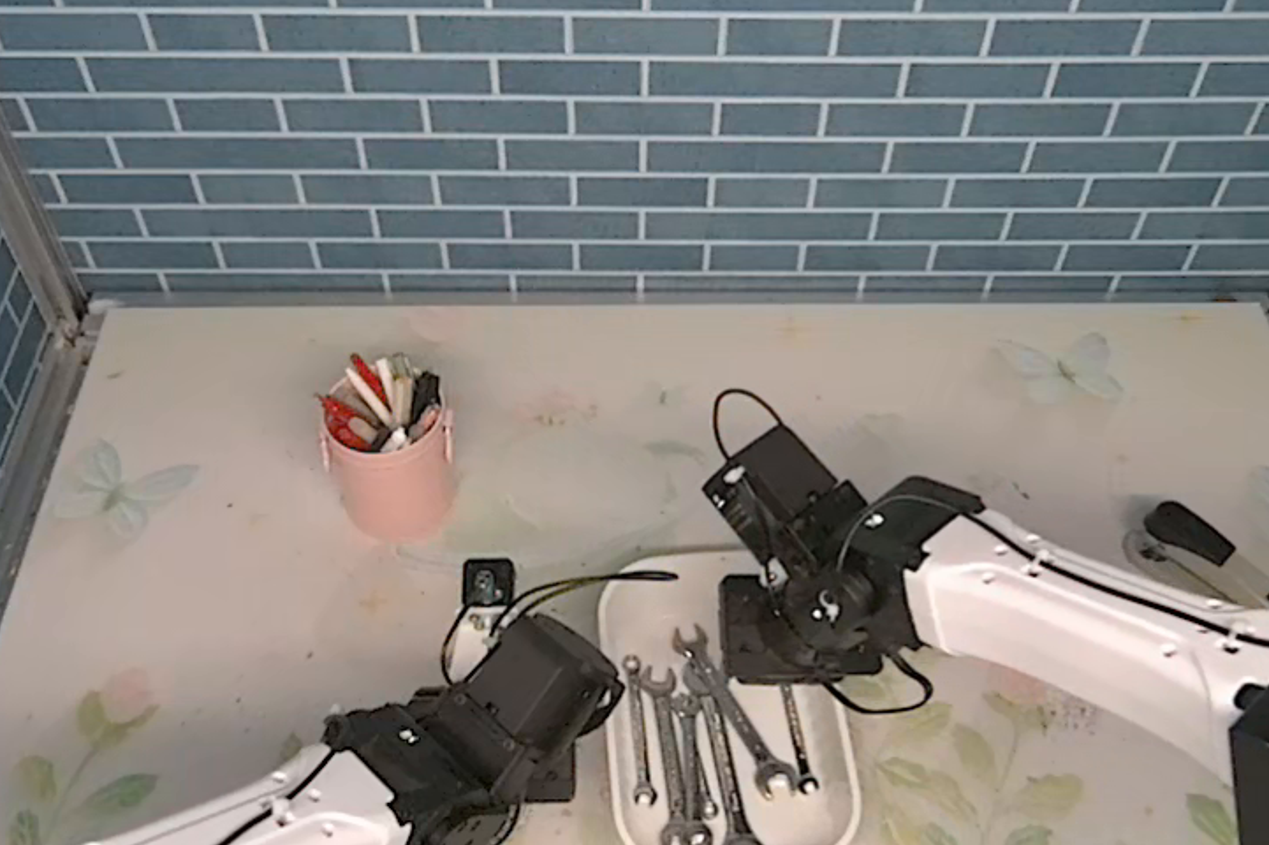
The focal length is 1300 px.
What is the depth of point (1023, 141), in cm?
113.0
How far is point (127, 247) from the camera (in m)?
1.222
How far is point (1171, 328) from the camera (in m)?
1.231
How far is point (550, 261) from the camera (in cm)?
123.6
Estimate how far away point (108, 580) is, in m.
1.046
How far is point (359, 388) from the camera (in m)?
1.021
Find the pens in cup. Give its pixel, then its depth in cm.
(386, 402), 103.2 cm
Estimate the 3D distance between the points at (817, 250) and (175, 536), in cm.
63.0
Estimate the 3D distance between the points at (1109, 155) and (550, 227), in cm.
50.4
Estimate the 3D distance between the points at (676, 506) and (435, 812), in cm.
51.6
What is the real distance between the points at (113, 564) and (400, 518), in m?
0.233
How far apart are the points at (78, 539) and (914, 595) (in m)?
0.736
